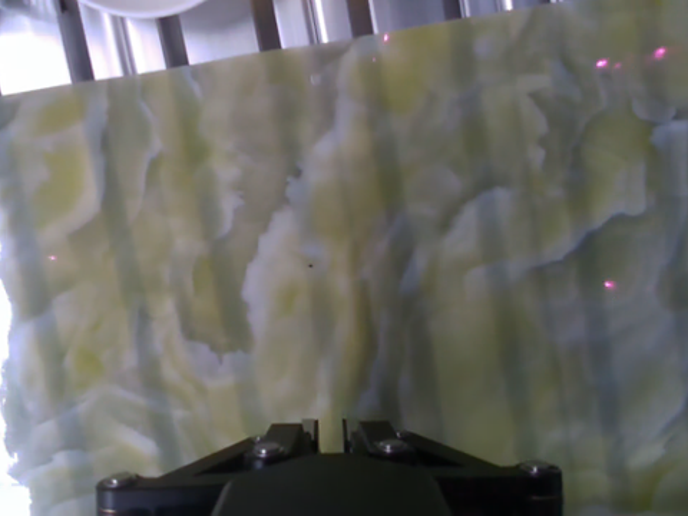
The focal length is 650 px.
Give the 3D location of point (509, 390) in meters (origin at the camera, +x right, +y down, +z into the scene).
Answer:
(0.075, 0.060, 0.296)

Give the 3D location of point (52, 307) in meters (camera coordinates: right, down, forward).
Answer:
(-0.127, 0.021, 0.283)

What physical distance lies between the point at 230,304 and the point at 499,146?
0.137 m

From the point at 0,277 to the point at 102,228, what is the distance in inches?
1.91

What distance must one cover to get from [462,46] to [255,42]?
88 millimetres

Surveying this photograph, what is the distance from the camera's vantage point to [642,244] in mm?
290

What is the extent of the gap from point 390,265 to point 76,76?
15.6 centimetres

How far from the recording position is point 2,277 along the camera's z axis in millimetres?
280

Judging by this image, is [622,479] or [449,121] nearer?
[449,121]

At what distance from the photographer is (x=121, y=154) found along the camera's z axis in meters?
0.276

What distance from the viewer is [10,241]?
10.97 inches

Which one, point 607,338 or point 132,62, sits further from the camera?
point 607,338

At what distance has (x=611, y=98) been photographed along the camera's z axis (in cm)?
28.1

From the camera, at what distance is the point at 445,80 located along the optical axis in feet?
0.911

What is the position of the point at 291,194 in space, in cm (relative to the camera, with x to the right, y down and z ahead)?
(-2.3, -2.8, 28.0)

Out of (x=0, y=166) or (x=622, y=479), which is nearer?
(x=0, y=166)

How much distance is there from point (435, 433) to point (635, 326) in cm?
10.3

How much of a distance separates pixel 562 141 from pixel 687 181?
0.193ft

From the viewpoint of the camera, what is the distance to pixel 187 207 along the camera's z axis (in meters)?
0.279

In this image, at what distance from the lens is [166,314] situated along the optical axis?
0.285m

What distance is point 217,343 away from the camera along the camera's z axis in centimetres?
28.7
